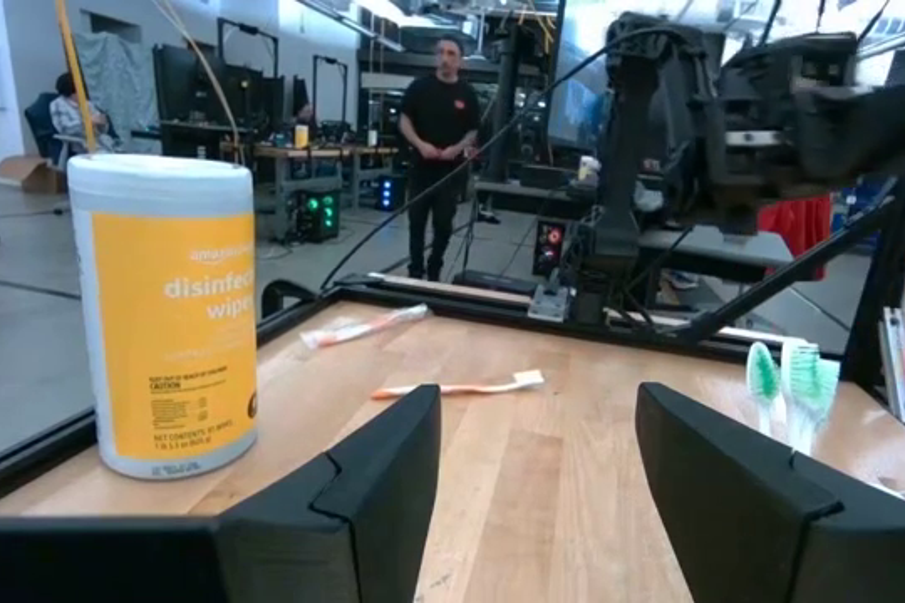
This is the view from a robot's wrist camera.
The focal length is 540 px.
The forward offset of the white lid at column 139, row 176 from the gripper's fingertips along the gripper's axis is 22.5 cm.
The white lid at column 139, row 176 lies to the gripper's left.
